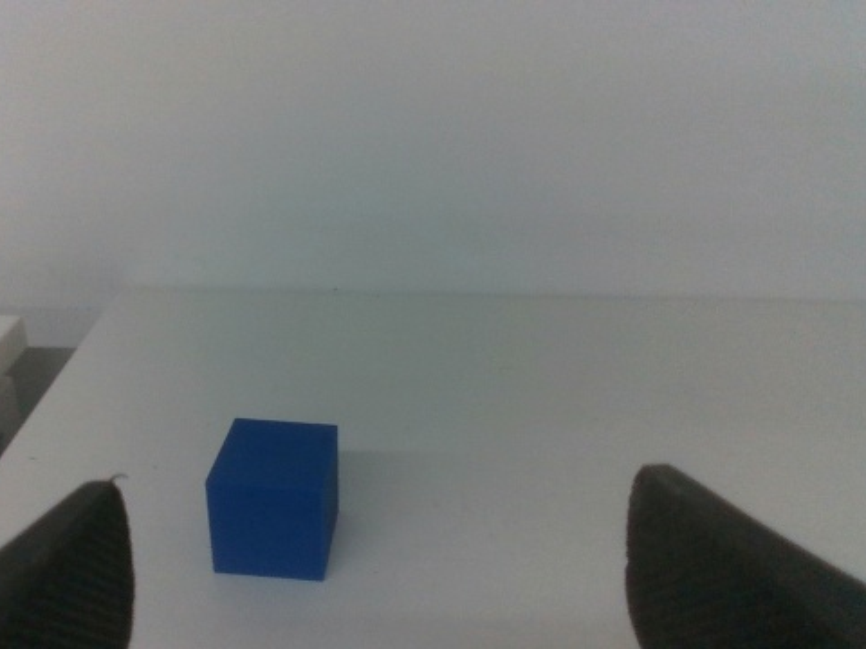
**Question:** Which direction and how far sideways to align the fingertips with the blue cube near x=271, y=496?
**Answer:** 38 mm to the left

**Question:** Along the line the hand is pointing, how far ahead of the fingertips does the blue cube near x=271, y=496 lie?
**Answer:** approximately 192 mm

